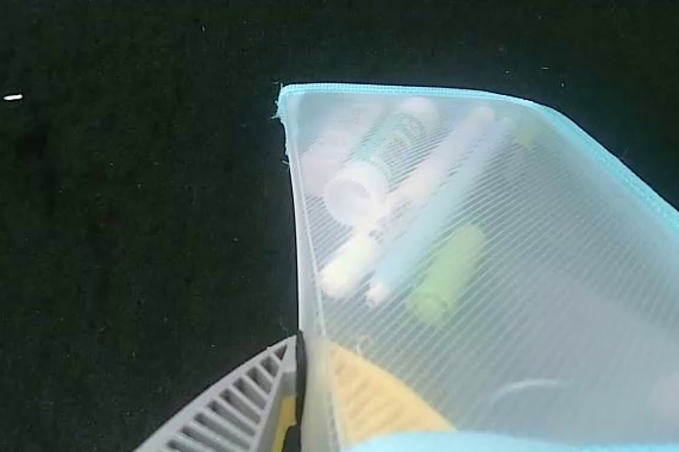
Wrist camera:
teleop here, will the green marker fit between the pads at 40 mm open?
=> Yep.
